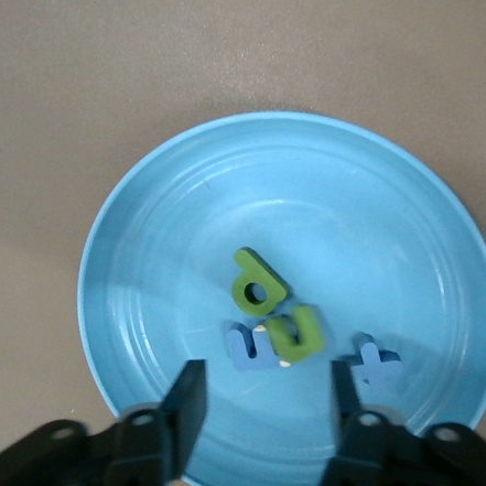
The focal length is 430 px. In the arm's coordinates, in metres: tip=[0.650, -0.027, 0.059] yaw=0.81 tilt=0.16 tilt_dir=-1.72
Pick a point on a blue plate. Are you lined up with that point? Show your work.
Blue plate: pixel (158, 223)
Spot straight below the gripper: (285, 345)
Gap right in the image ≈ -0.061 m
Gap up in the image ≈ 0.062 m
Image right, in the arm's axes = (cos(yaw), sin(yaw)) = (cos(0.81), sin(0.81)) = (0.689, 0.724)
Image up, in the arm's axes = (-sin(yaw), cos(yaw)) = (-0.724, 0.689)
Move = gap right × image right + gap up × image up = -0.061 × (0.689, 0.724) + 0.062 × (-0.724, 0.689) = (-0.087, -0.001) m
New position = tip + move = (0.650, -0.027) + (-0.087, -0.001) = (0.563, -0.028) m
Distance to move = √((-0.087)² + (-0.001)²) = 0.087 m
Lined up (within 0.02 m)? 0.087 ≥ 0.02, so no
